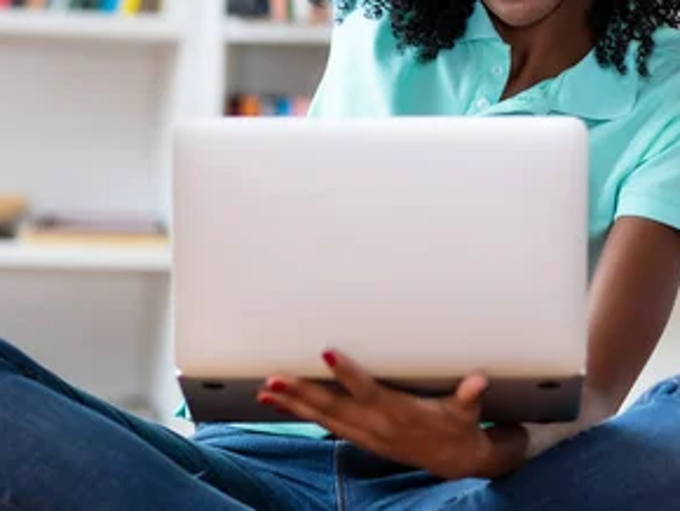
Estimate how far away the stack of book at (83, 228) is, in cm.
308.0
